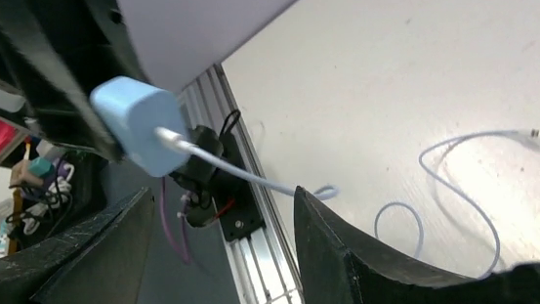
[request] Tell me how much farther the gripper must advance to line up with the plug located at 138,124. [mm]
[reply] 41
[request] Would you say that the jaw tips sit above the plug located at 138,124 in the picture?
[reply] no
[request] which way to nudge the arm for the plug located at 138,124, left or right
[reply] left
